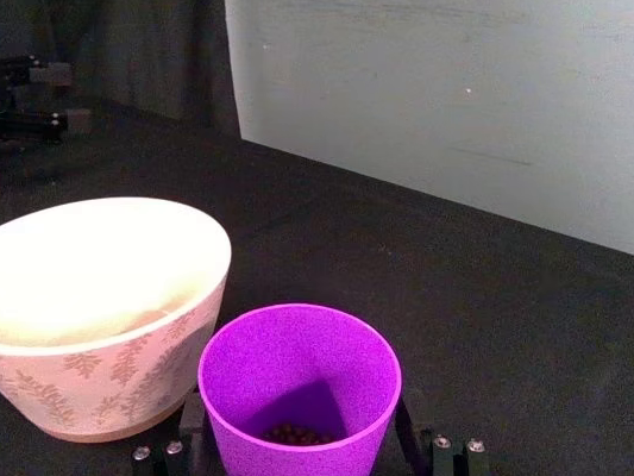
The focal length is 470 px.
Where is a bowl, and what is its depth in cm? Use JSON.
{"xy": [70, 275], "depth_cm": 27.4}
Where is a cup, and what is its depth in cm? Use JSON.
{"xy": [302, 395], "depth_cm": 16.5}
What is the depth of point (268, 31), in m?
0.879
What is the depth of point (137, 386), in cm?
19.2
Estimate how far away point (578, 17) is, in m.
0.560
